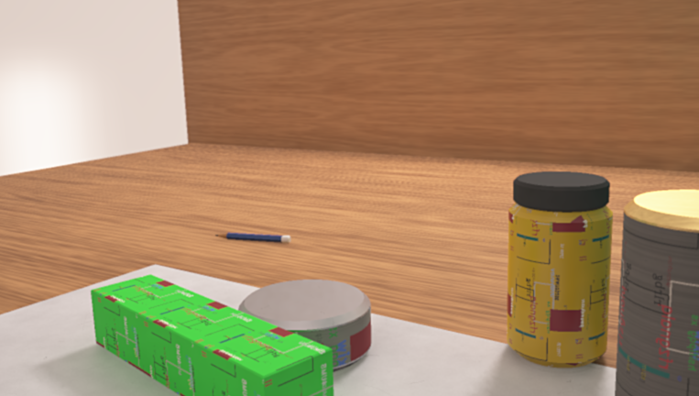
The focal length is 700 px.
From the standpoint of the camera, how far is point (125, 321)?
17.10 inches

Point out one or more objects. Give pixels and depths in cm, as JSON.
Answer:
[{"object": "jar", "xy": [559, 268], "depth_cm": 40.2}, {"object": "box", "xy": [212, 350], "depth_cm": 36.5}, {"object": "pencil", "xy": [256, 237], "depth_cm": 72.7}]

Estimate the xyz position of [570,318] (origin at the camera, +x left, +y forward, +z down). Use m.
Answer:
(-0.128, 0.407, 0.070)

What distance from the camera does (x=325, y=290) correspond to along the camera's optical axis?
1.523 ft

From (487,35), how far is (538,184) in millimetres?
823

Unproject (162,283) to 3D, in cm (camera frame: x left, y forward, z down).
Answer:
(12.7, 47.5, 5.8)

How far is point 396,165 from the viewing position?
118.9 cm

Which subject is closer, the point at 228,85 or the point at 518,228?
the point at 518,228

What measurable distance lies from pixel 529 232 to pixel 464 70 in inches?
33.09

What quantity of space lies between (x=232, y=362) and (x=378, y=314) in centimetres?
18.4

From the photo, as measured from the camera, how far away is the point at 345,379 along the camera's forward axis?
1.354 ft

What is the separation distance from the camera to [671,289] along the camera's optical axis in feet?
0.918

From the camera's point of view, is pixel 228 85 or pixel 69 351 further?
pixel 228 85

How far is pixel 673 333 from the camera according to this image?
282 mm

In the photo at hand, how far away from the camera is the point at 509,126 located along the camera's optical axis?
3.879ft

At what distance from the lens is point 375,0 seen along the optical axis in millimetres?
1273

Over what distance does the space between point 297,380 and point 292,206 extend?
1.808 ft

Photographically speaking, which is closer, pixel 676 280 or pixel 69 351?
pixel 676 280
